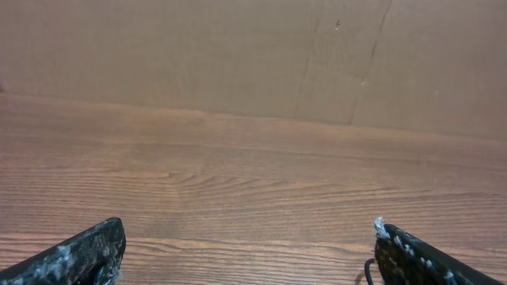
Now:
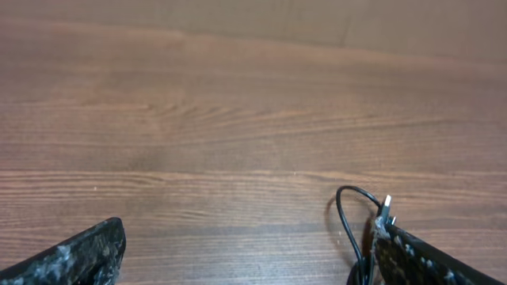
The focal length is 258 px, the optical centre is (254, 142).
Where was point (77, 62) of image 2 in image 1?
[108, 135]
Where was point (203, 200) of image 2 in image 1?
[219, 272]
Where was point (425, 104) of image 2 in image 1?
[442, 177]
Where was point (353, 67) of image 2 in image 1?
[365, 143]
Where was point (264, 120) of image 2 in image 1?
[281, 190]
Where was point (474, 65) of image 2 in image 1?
[483, 142]
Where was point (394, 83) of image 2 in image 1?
[407, 157]
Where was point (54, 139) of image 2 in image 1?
[75, 203]
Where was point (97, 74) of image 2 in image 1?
[124, 146]
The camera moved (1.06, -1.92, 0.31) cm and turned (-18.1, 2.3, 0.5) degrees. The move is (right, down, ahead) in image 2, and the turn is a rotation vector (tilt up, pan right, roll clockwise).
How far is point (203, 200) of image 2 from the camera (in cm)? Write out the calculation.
In image 1: (219, 272)
Lens distortion: small
Corrected for the turn = (219, 272) rotated by (18.1, -2.3, -0.5) degrees = (213, 182)
Shift in y = 182 - 200 = -18 px
Pixels from centre = 182 - 142 = 40 px
Depth = (focal length · move down - pixels from centre · move ahead) / shift = (258 · (-1.92) - 40 · 0.31) / (-18) = (-495.36 - 12.4) / (-18) = -507.76 / (-18) = 28.2 cm
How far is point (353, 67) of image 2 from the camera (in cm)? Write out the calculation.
In image 1: (365, 143)
Lens distortion: small
Corrected for the turn = (365, 143) rotated by (18.1, -2.3, -0.5) degrees = (358, 58)
Shift in y = 58 - 67 = -9 px, too small to triangulate
Depth ≈ 54.9 cm
